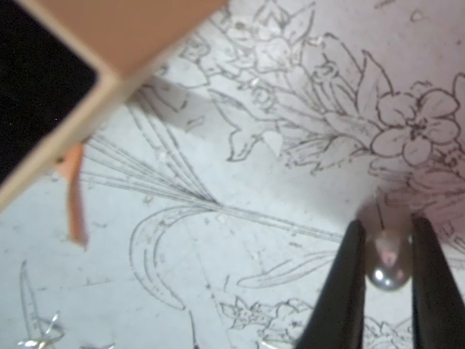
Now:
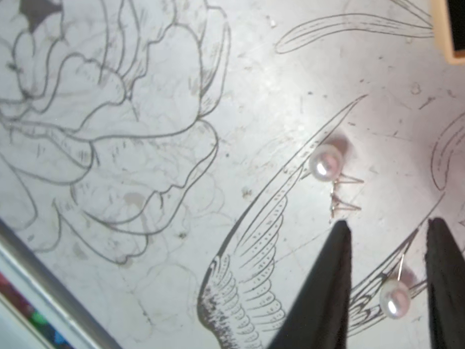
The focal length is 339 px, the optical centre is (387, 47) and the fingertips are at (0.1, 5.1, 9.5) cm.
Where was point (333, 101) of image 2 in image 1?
[5, 278]
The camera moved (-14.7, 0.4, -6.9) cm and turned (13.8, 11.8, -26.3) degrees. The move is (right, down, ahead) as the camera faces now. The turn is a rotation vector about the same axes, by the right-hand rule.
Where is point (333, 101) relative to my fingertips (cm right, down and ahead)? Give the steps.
Match in image 1: (5, 278)
Lens distortion: small
With the camera's turn undone = (5, 278) rotated by (-13.8, -11.8, 26.3) degrees = (-464, 191)
Disparity in x = -464 - 333 = -797 px
Pixels from centre = -464 - 387 = -851 px
Depth = (focal length * move right - pixels from centre * move ahead) / disparity = (339 * (-14.7) - (-851) * (-6.9)) / (-797) = (-4983.3 - 5871.9) / (-797) = -10855.2 / (-797) = 13.6 cm
Right of the camera ~ -2.2 cm
Down from the camera ~ 2.0 cm
From the fingertips = (right, down, depth) - fingertips = (-2.2, 2.0, 13.6) - (0.1, 5.1, 9.5) = (-2.3, -3.1, 4.1) cm
Is that point where the fingertips would close? no
